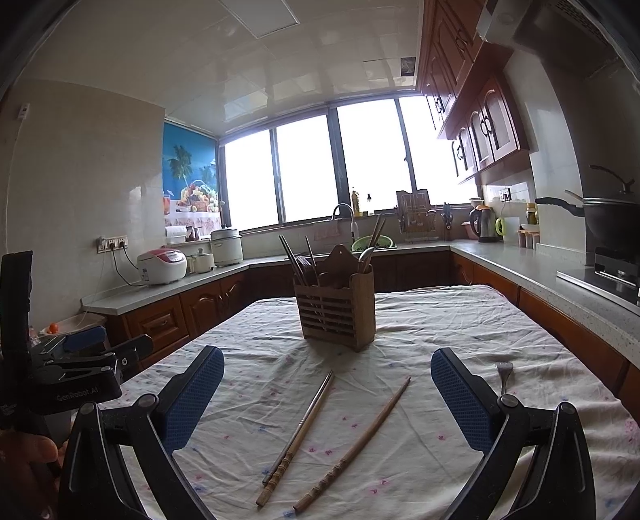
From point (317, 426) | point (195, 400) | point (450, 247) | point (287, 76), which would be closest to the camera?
point (195, 400)

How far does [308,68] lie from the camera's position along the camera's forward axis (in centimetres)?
154.3

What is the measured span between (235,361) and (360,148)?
2.263 metres

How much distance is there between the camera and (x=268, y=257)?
2.193 metres

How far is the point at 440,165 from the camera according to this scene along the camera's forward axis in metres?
2.003

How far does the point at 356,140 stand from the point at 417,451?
8.069ft

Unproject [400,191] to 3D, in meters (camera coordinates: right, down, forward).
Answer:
(0.649, -0.563, 1.913)

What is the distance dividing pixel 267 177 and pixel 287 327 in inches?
88.53

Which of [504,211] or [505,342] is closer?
[505,342]

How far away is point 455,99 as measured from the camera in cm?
109.6

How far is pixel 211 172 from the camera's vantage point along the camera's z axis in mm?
2458

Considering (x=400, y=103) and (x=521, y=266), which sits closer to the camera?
(x=521, y=266)

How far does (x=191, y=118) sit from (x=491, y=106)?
8.062ft

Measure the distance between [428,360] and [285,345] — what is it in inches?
10.74

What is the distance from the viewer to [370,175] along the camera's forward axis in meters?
2.217

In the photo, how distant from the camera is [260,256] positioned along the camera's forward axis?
7.971ft

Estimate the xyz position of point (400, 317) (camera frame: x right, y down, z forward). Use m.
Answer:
(0.182, 0.130, 0.537)

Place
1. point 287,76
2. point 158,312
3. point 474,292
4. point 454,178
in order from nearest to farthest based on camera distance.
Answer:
point 474,292 → point 158,312 → point 287,76 → point 454,178

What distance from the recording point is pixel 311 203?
2429 mm

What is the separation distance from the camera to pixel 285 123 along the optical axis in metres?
2.347

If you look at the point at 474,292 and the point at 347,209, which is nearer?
the point at 474,292

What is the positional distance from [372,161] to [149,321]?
216.6 centimetres

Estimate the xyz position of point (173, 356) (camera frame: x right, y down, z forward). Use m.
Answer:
(-0.326, 0.206, 0.451)
